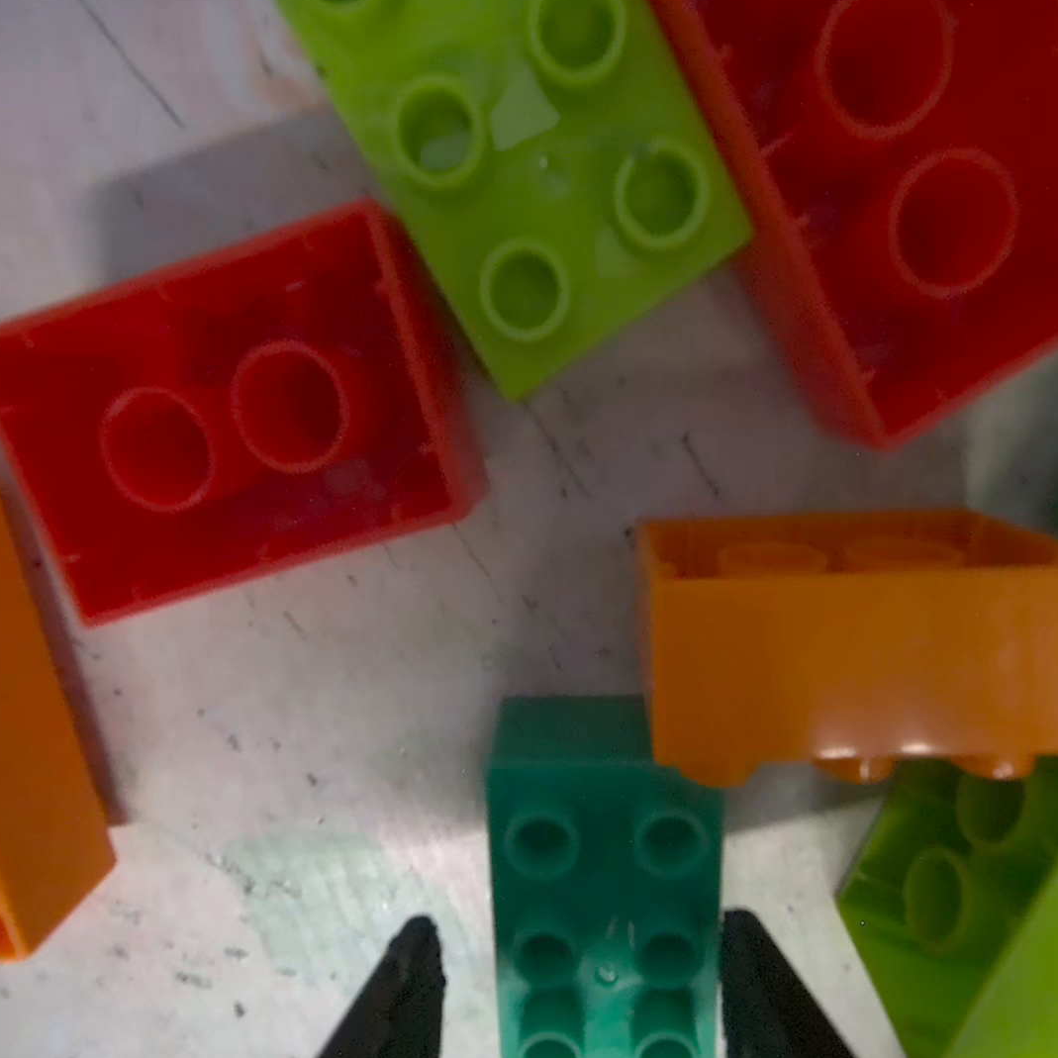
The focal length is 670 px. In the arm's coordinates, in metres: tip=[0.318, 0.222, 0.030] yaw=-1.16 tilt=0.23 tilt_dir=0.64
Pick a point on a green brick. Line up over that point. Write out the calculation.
Green brick: pixel (602, 852)
Spot straight below the gripper: (568, 940)
Gap right in the image ~ 0.004 m
Gap up in the image ~ 0.015 m
Image right, in the arm's axes = (cos(yaw), sin(yaw)) = (cos(-1.16), sin(-1.16)) = (0.399, -0.917)
Image up, in the arm's axes = (-sin(yaw), cos(yaw)) = (0.917, 0.399)
Move = gap right * image right + gap up * image up = 0.004 * (0.399, -0.917) + 0.015 * (0.917, 0.399) = (0.015, 0.002) m
Target = tip + move = (0.318, 0.222) + (0.015, 0.002) = (0.333, 0.224) m
Distance to move = sqrt(0.015**2 + 0.002**2) = 0.015 m
Lined up before moving (within 0.02 m)? 0.015 < 0.02, so yes
